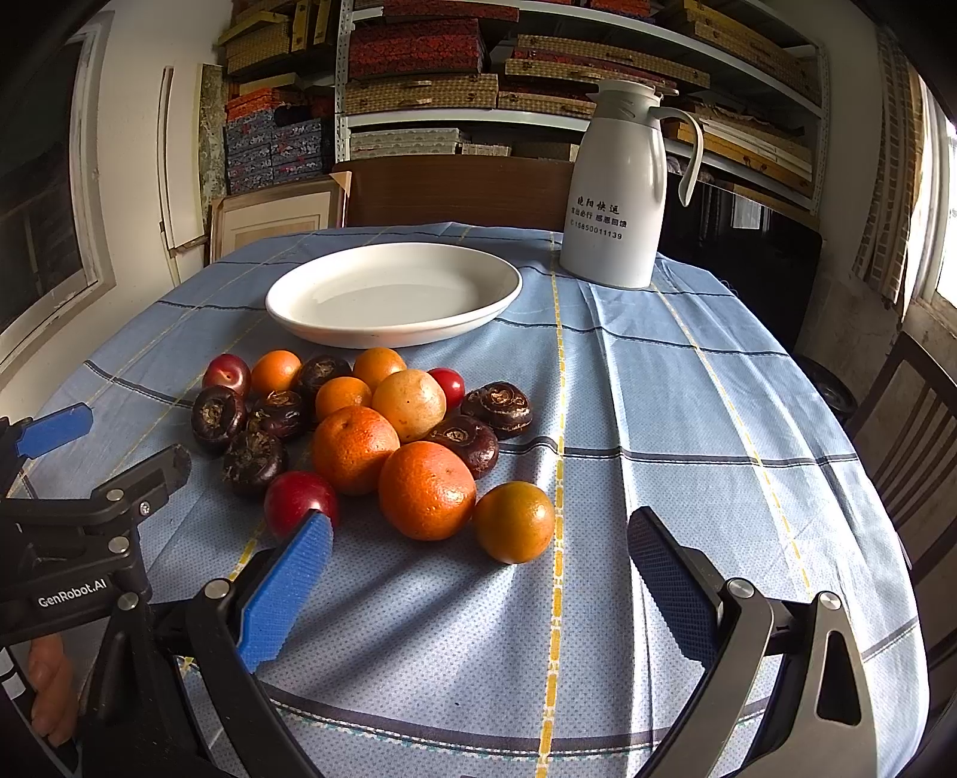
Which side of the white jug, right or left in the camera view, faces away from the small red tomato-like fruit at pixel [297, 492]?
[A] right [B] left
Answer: A
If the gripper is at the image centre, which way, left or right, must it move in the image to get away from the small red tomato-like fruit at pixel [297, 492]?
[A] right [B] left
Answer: A
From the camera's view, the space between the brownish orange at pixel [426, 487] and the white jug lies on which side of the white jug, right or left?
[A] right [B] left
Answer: B
